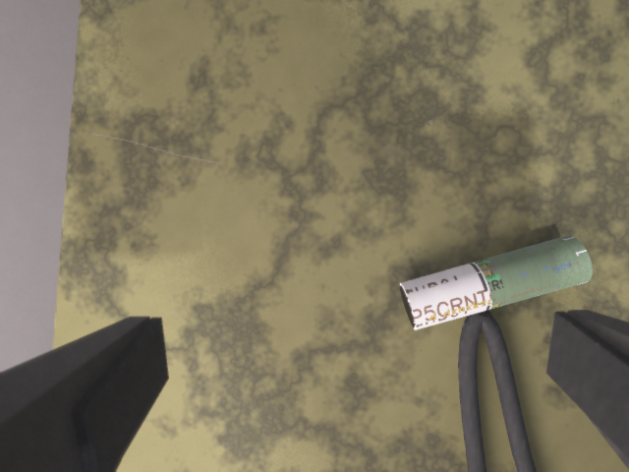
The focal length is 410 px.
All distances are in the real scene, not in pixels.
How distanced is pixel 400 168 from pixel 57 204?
0.658 metres

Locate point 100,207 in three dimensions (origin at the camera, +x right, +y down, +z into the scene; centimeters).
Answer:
(-9.0, -1.2, 17.1)

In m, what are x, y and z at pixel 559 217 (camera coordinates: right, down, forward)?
(0.097, -0.007, 0.160)

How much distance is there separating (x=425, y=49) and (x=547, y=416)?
0.154m

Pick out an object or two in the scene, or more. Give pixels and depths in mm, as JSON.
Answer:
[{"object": "battery", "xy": [496, 281], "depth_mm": 144}]

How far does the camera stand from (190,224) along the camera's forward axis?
6.65 inches

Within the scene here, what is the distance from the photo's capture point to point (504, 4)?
0.162m

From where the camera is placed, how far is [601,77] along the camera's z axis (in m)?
0.160

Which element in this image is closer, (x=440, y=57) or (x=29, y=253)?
(x=440, y=57)

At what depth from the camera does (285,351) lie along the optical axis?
166 millimetres

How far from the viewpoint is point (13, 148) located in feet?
1.816

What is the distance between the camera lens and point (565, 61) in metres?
0.161

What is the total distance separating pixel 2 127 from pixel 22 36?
131 millimetres

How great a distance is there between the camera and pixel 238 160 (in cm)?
16.8

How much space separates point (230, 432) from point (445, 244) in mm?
117

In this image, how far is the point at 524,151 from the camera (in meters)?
0.161

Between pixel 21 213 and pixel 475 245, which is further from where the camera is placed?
pixel 21 213
